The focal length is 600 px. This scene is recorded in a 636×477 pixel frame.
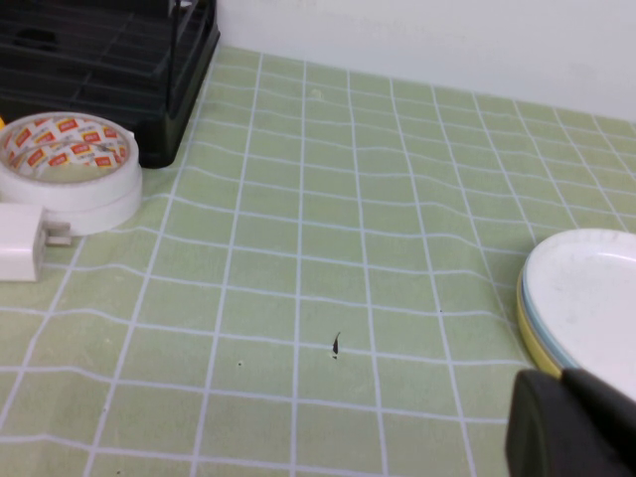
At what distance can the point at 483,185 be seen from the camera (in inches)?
21.41

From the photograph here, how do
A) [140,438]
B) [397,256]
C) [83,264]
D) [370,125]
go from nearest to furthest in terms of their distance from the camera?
[140,438], [83,264], [397,256], [370,125]

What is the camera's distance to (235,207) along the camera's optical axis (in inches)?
17.49

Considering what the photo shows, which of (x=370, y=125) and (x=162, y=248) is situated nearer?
(x=162, y=248)

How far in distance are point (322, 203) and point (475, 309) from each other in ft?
0.463

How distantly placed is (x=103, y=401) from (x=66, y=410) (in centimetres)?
1.8

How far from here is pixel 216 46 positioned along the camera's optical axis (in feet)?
2.128

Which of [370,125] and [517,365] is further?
[370,125]

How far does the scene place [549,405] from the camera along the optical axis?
9.8cm

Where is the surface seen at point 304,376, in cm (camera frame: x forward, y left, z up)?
(35.3, 0.7, -7.3)

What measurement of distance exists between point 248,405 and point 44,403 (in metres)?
0.103

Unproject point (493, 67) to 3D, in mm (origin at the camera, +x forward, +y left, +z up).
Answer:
(703, -206, 214)

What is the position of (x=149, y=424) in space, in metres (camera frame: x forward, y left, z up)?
(0.311, 0.085, -0.089)

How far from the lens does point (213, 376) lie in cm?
33.9

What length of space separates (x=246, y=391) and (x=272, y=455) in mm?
40

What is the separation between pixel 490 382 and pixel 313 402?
0.119 metres

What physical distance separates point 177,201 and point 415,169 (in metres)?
0.217

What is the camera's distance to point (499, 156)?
0.588 metres

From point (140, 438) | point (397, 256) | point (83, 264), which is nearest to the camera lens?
point (140, 438)

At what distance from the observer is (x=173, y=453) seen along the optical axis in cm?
30.3

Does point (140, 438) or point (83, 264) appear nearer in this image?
point (140, 438)

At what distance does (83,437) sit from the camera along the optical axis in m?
0.298

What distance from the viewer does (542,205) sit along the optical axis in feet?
1.788
